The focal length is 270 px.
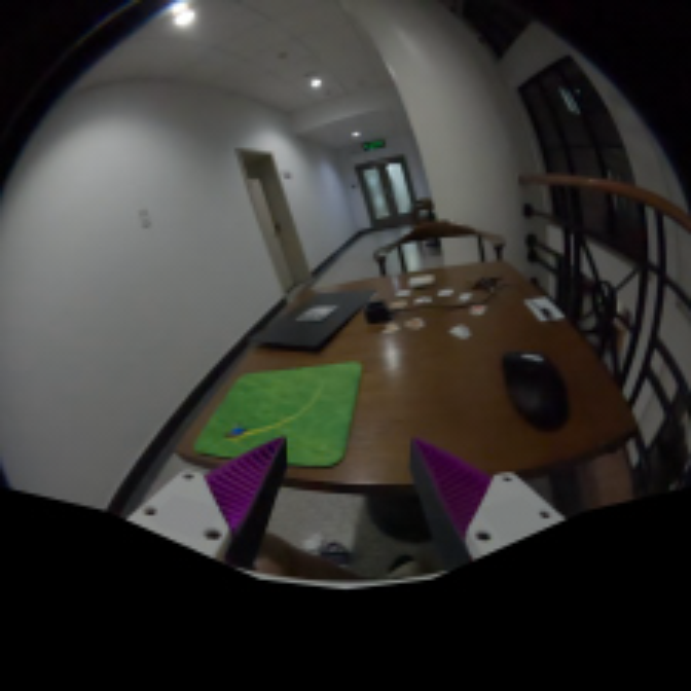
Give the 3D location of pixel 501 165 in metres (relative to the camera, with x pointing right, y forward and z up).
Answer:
(0.885, 1.075, 1.024)

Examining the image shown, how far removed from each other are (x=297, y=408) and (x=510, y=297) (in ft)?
1.641

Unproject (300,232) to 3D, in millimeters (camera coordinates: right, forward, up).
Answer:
(-674, 3757, 1666)

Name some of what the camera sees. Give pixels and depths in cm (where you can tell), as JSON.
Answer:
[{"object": "green mat", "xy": [282, 408], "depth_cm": 40.8}, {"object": "black mouse", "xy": [535, 390], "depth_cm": 24.0}, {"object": "railing", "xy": [603, 263]}, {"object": "brown wooden table", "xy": [433, 347], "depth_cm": 44.5}]

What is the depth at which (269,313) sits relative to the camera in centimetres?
297.2

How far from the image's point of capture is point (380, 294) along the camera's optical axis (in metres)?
0.725

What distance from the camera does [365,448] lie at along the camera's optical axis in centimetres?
30.3

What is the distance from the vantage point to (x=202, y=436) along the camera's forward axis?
388 millimetres

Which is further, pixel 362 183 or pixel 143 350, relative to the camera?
pixel 362 183

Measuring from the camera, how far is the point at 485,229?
137.2 cm

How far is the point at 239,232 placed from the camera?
241.8 centimetres

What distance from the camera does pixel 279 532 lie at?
2.999ft

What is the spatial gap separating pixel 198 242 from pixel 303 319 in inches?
72.68

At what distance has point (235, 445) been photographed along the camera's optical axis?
0.356 m

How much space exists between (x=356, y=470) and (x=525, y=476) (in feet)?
0.625

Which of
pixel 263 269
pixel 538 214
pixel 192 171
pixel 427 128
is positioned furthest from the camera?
pixel 263 269

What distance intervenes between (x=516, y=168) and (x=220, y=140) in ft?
8.754

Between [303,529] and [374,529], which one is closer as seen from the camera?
[374,529]
